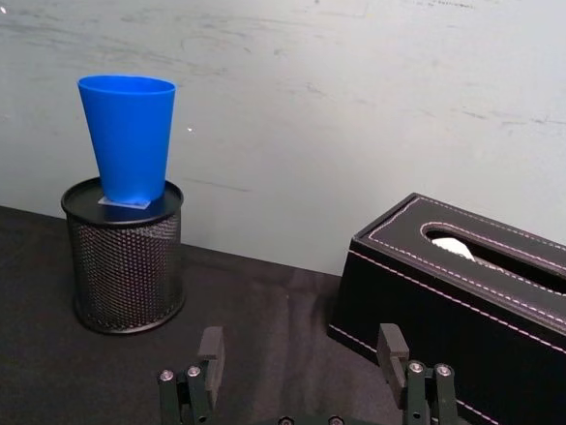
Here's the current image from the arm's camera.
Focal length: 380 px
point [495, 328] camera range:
22.6 centimetres
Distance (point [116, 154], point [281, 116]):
37.0 centimetres
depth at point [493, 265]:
29.2 centimetres
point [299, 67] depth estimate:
55.1 centimetres
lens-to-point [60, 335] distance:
27.5 centimetres
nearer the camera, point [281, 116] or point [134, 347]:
point [134, 347]
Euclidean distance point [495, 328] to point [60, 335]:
29.5 centimetres
